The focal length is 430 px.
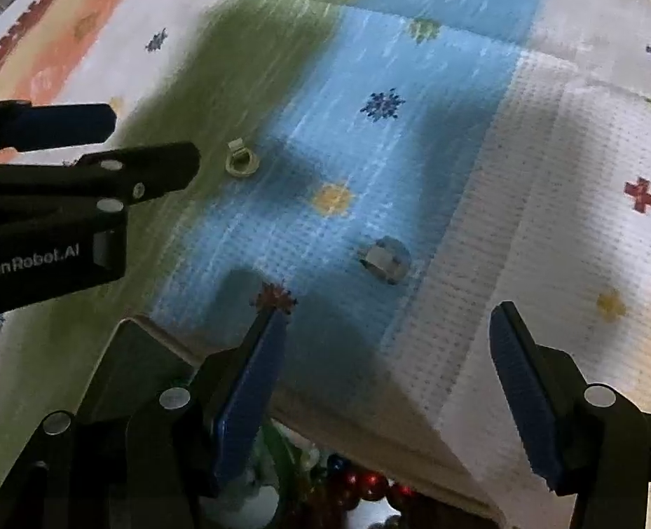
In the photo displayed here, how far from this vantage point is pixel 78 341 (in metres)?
0.21

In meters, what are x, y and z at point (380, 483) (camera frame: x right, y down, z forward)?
(0.019, 0.088, 0.156)

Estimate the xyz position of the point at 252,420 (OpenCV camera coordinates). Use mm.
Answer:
(-16, 33, 87)

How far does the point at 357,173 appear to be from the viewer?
8.24 inches

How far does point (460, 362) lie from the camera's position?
17.3cm

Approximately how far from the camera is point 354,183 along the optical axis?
0.684ft

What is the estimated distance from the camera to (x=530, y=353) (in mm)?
87

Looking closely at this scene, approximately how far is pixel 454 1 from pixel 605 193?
0.516 ft

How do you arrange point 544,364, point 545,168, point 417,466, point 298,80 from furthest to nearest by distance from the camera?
1. point 298,80
2. point 545,168
3. point 417,466
4. point 544,364

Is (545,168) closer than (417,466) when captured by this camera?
No

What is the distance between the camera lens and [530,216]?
7.06 inches

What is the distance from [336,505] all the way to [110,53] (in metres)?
0.34

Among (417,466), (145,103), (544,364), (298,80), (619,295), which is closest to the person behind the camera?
(544,364)

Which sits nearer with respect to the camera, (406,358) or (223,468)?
(223,468)

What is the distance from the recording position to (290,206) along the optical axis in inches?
8.38

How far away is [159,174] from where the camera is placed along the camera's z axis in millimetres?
137

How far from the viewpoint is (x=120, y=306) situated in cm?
21.4

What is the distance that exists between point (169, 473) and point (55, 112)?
0.16 m

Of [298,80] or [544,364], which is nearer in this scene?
[544,364]

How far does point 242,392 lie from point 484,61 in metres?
0.21

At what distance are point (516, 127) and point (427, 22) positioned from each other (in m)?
0.09

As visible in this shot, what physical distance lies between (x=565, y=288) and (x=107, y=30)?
1.288 feet

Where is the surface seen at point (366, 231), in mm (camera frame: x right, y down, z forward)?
(19, -15, 200)
